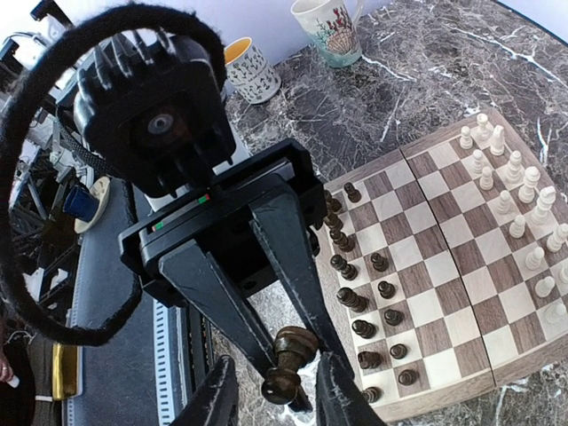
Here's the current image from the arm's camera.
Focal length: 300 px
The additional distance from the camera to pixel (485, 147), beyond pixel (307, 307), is 18.4cm.
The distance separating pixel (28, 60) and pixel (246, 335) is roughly 35.3cm.
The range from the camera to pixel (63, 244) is 281.7cm.
